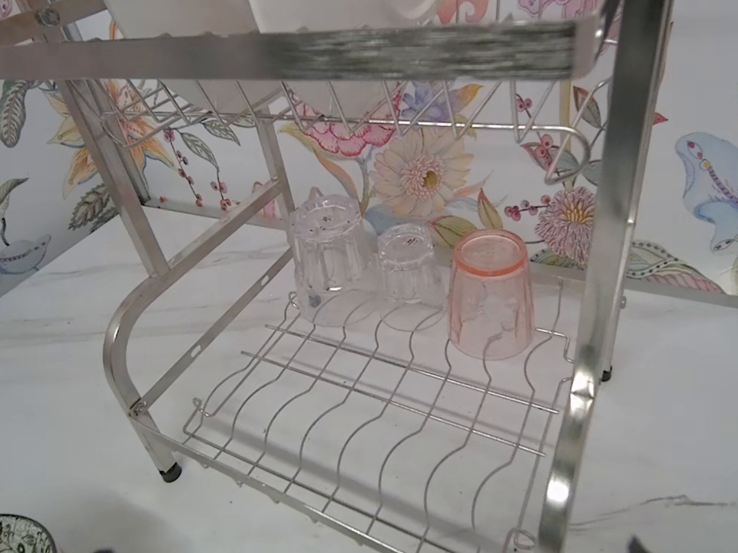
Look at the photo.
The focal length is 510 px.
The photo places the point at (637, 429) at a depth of 40.3 centimeters.
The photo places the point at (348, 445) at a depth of 42.9 centimeters.
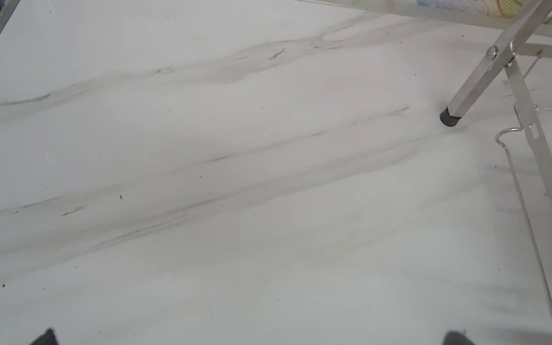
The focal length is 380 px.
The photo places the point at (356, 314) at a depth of 28.3 centimeters.
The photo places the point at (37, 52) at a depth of 33.8 centimeters.
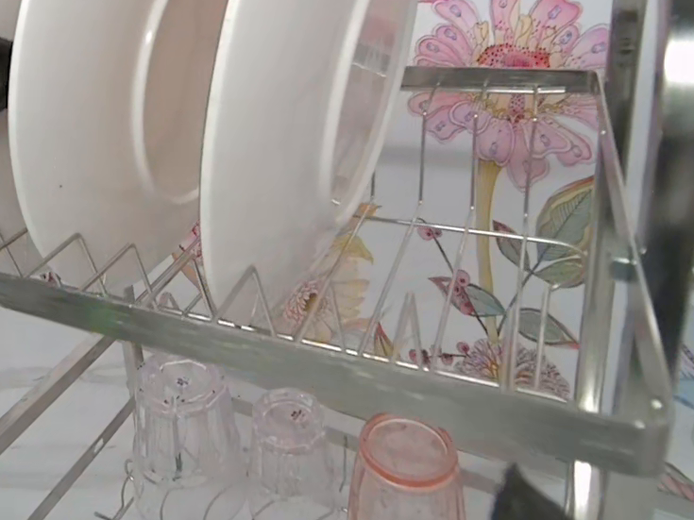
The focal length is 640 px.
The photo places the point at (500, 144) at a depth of 55.3 centimeters.
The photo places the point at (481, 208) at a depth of 58.3 centimeters.
